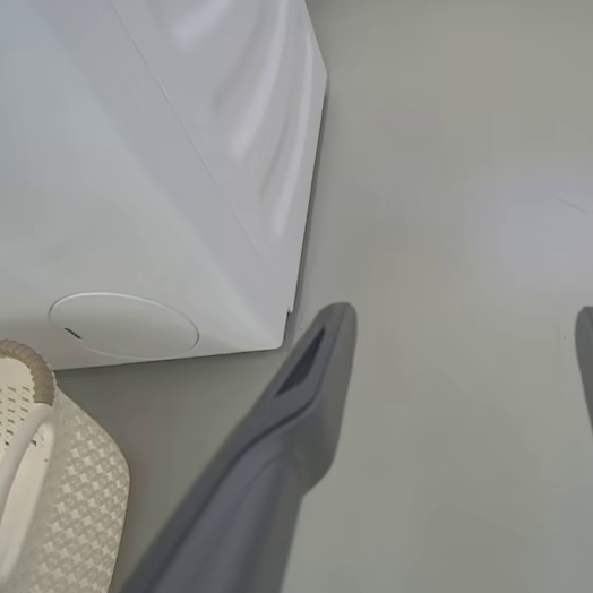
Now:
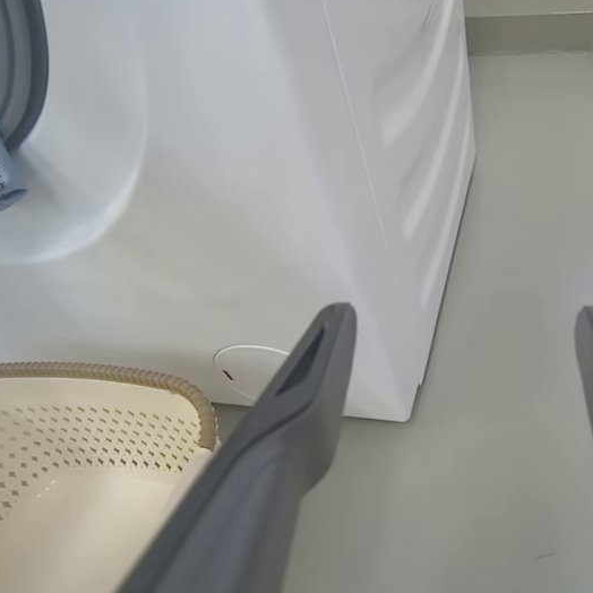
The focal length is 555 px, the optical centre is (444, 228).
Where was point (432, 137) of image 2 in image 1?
[255, 50]
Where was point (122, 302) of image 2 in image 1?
out of view
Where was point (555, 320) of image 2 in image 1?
[422, 225]
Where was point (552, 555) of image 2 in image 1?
[435, 440]
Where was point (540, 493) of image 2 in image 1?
[419, 388]
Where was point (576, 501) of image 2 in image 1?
[454, 388]
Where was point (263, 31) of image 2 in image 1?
out of view
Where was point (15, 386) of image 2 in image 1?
out of view
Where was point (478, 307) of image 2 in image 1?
[345, 226]
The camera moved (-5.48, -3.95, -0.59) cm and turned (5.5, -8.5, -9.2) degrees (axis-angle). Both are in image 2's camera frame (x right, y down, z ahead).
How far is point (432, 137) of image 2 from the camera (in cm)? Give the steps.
Match in image 1: (255, 50)
Lens distortion: small
Corrected for the turn = (255, 50) rotated by (-5.5, 8.5, 9.2) degrees = (371, 92)
Shift in x = 371 - 432 = -61 px
Pixels from centre = 371 - 444 = -73 px
Depth = (focal length · move right - pixels from centre · move ahead) / shift = (555 · (-5.48) - (-73) · (-0.59)) / (-61) = (-3041.4 - 43.07) / (-61) = -3084.47 / (-61) = 50.6 cm
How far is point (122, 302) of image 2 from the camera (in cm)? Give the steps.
Match in image 1: out of view, so can't triangulate
Estimated depth ≈ 41.0 cm
